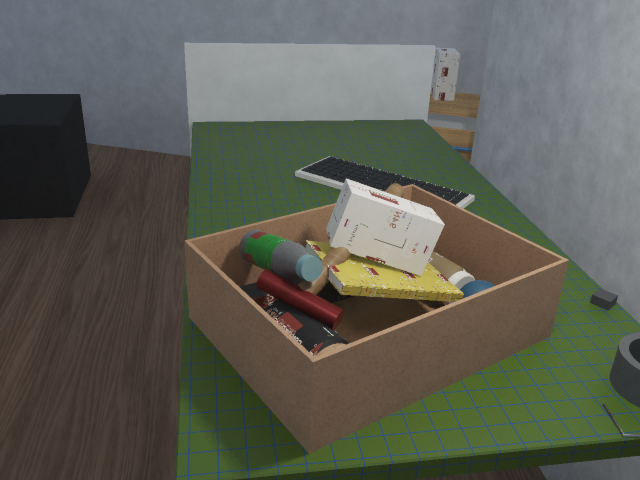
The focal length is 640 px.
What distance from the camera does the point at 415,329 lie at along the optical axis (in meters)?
0.690

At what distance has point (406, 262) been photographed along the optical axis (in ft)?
2.754

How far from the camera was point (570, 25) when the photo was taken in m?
1.363

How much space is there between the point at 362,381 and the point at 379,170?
30.82 inches

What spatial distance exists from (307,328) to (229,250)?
7.75 inches

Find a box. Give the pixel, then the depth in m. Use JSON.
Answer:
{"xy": [384, 227], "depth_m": 0.820}

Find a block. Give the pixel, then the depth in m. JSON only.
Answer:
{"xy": [603, 299], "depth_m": 0.943}

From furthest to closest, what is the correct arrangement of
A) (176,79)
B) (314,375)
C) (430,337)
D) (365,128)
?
(176,79)
(365,128)
(430,337)
(314,375)

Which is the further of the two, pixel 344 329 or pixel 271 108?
pixel 271 108

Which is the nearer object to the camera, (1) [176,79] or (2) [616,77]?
(2) [616,77]

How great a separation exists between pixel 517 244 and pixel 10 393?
147.2 centimetres

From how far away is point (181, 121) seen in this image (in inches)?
134.12

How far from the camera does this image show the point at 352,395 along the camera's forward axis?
672 mm

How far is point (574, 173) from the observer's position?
4.496 ft

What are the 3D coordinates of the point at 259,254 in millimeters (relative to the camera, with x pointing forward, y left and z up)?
(810, 77, -18)

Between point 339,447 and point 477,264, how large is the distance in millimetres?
394

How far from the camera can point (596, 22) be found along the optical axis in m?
1.271

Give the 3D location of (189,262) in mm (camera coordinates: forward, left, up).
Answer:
(835, 171, -29)

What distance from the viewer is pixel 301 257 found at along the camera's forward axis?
75.7 cm
